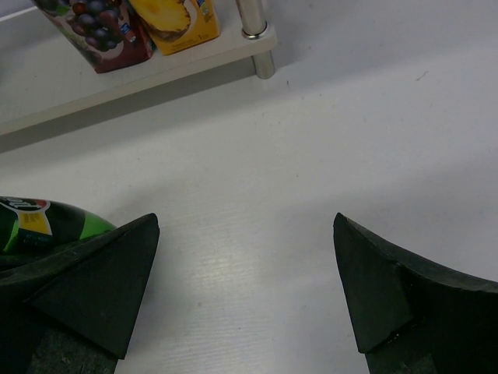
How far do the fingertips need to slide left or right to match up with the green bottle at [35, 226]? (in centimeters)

For the green bottle at [35, 226]: 16.2 cm left.

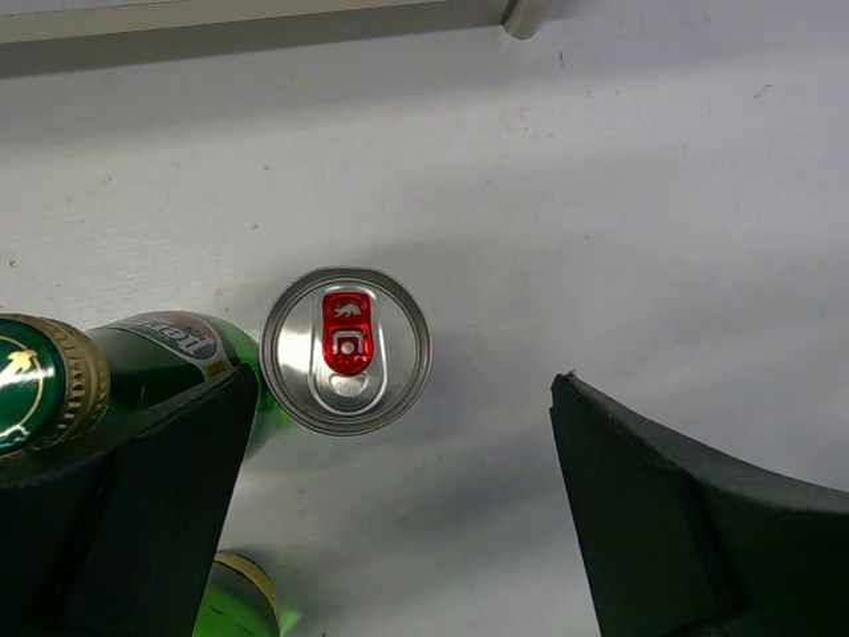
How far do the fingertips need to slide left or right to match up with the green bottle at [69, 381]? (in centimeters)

For the green bottle at [69, 381]: 5.9 cm left.

